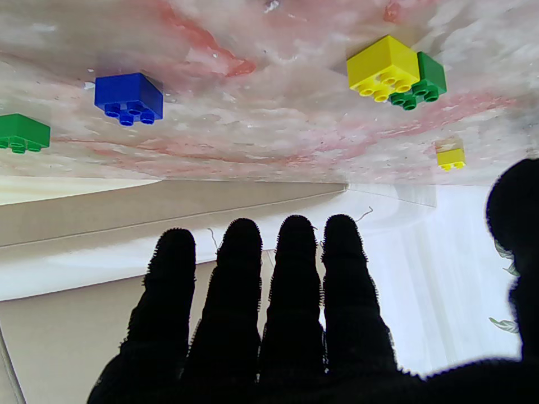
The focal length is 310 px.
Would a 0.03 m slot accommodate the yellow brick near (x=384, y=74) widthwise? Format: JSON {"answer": false}
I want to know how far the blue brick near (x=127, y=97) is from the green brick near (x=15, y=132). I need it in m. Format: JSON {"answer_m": 0.127}
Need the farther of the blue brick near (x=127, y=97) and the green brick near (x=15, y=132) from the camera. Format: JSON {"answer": "green brick"}
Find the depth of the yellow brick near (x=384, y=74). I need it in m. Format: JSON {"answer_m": 0.183}
